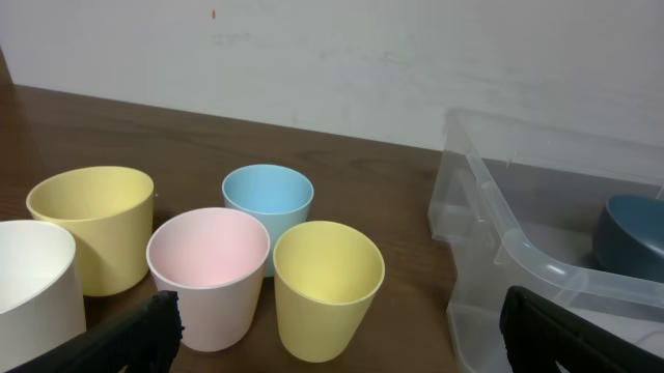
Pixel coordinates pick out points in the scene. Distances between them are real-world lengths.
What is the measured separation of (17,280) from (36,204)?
53 millimetres

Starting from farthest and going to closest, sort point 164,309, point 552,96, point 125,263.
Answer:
1. point 552,96
2. point 125,263
3. point 164,309

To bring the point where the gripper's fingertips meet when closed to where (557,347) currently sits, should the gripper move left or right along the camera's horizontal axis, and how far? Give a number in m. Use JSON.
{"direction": "right", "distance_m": 0.049}

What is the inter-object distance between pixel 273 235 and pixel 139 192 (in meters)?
0.12

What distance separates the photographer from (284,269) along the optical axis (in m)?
0.25

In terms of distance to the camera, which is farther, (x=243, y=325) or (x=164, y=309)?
(x=243, y=325)

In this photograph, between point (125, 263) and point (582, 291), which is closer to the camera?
point (582, 291)

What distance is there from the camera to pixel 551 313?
0.07 metres

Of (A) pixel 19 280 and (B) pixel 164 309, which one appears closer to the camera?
(B) pixel 164 309

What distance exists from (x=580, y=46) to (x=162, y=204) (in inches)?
25.08

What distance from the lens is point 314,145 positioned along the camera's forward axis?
0.56 m

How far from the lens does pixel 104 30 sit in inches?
20.90

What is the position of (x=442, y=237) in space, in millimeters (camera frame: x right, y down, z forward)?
(124, 58, 386)

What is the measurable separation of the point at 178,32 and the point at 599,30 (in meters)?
0.65

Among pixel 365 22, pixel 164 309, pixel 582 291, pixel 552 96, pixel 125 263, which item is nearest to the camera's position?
pixel 164 309

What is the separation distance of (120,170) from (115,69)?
384mm

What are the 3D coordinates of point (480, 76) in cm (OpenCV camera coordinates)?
(23.8, -18.1, 54.3)

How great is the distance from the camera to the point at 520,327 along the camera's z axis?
8.6 cm

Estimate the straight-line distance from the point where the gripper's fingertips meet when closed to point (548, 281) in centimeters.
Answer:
15.4

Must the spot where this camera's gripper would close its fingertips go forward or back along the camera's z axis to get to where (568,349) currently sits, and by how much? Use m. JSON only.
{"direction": "back", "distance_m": 0.026}

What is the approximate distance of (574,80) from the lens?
54.2cm

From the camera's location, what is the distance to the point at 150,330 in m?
0.08

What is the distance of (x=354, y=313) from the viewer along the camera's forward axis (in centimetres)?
20.9

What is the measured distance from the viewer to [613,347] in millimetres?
61

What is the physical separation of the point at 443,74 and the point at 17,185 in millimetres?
586

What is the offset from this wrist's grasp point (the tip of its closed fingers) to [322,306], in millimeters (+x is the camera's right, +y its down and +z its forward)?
(-6, 36, 101)

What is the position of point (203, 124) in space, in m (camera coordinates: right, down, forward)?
(-0.219, -0.105, 0.565)
